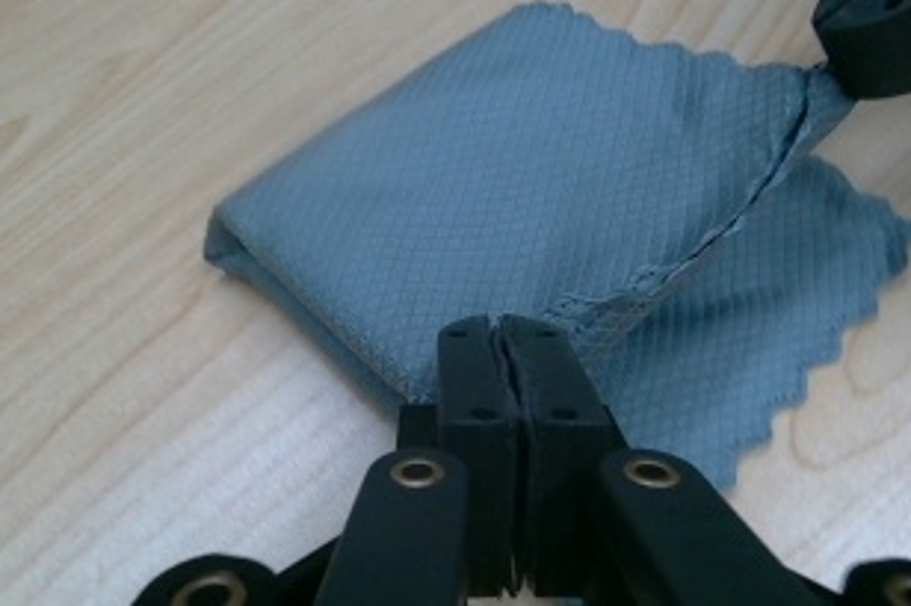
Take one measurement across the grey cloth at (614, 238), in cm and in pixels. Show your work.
Real size: about 14.2 cm
Edges: (284, 157), (873, 302)
Size in the image = sqrt((873 - 284)^2 + (302 - 157)^2) = 607 px
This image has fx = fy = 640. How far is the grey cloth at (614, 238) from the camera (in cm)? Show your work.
Depth = focal length * real size / size in the image = 640 * 14.2 / 607 = 15.0 cm
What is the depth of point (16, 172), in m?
0.18
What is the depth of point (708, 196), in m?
0.14
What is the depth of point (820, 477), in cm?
12.7
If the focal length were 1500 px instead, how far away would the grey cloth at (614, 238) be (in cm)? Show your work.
Depth = focal length * real size / size in the image = 1500 * 14.2 / 607 = 35.1 cm
